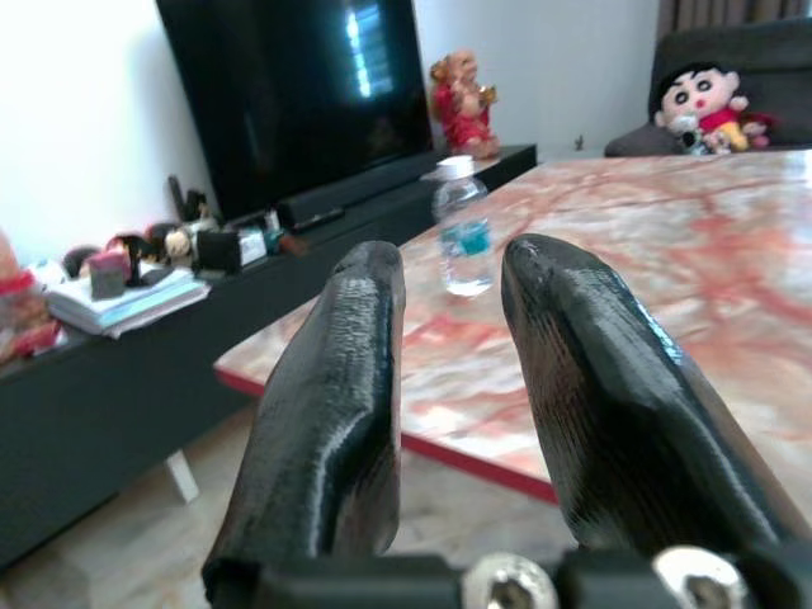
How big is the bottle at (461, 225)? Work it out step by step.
Actual span ≈ 13.8 cm
Opposite edges: (456, 156), (468, 296)
Apparent span = sqrt((468 - 456)^2 + (296 - 156)^2) = 141 px
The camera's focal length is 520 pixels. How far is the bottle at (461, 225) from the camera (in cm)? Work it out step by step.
Distance = focal length * actual span / apparent span = 520 * 13.8 / 141 = 50.9 cm
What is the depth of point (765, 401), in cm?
31.8
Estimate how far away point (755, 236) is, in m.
0.549
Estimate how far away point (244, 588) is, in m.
0.057
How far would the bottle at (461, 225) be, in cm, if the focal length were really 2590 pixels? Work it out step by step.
Distance = focal length * actual span / apparent span = 2590 * 13.8 / 141 = 253.5 cm
